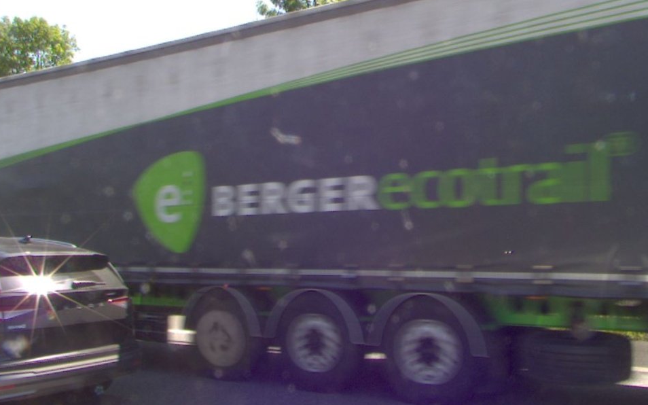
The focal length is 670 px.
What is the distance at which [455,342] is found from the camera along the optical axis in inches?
244

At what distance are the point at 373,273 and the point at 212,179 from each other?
236cm

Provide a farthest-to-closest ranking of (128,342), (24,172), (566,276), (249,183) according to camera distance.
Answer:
(24,172), (249,183), (128,342), (566,276)

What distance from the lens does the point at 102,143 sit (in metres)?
8.82

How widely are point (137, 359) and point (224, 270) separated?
1647 mm

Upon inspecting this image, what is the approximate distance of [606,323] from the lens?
570 centimetres

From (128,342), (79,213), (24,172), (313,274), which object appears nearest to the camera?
(128,342)

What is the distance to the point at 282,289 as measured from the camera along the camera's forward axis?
751 centimetres

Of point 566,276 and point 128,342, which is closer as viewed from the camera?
point 566,276

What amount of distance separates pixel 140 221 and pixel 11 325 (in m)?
3.11

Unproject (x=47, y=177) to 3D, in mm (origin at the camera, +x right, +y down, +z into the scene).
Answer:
(-3840, -319, 9483)

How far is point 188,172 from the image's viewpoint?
7.98 meters

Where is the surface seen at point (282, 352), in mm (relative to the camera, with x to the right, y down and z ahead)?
(-457, 1589, 7266)

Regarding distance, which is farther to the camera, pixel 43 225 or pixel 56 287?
pixel 43 225

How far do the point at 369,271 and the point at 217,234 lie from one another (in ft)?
6.62

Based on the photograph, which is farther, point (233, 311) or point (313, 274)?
point (233, 311)

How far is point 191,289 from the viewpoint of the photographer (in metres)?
8.91

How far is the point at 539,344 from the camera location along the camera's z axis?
7.35m

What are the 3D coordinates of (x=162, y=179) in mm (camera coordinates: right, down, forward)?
(-1954, -258, 8221)

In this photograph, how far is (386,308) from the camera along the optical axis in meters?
6.65

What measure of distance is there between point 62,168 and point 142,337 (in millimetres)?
3857

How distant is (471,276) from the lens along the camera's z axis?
5975 millimetres

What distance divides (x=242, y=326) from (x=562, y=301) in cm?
367
